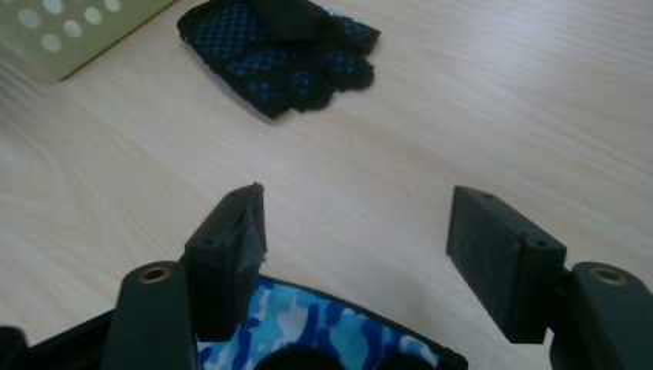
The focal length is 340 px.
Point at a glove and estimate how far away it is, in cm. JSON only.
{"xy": [284, 50], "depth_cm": 20.2}
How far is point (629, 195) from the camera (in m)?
0.147
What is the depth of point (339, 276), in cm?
13.9
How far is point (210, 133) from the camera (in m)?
0.184
